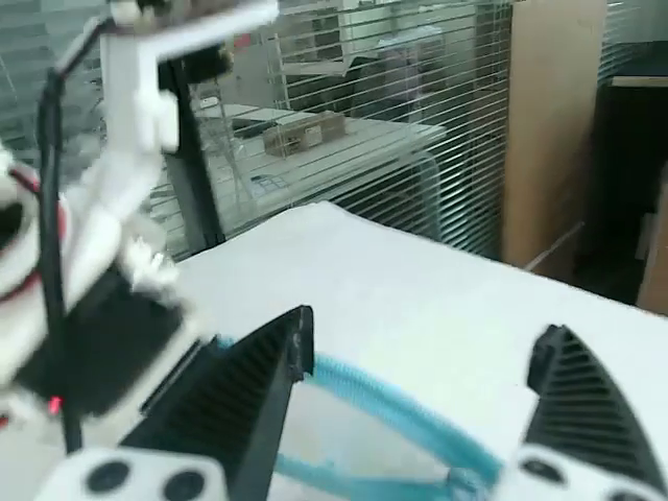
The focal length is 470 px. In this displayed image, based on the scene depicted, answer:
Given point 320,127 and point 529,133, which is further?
point 529,133

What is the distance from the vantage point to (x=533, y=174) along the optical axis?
128.3 centimetres

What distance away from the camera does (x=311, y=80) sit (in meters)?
0.804

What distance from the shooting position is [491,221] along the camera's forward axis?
124.8 cm

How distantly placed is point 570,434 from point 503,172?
3.881ft

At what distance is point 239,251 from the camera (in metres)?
0.696

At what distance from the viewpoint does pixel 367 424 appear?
389 mm

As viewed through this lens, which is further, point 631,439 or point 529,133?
point 529,133

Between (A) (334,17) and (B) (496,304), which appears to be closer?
(B) (496,304)

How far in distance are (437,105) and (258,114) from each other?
1.471 ft

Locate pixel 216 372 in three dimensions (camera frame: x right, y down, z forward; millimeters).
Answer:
(-28, 26, 102)

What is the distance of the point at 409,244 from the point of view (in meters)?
0.643

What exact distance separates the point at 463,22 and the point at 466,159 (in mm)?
300

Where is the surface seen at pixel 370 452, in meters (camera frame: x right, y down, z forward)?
(0.020, 0.156, 0.364)

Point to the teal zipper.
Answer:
[401,418]

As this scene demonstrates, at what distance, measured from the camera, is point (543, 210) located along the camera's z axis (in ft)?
4.545

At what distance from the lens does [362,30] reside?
84.1 cm

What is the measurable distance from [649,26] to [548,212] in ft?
2.681
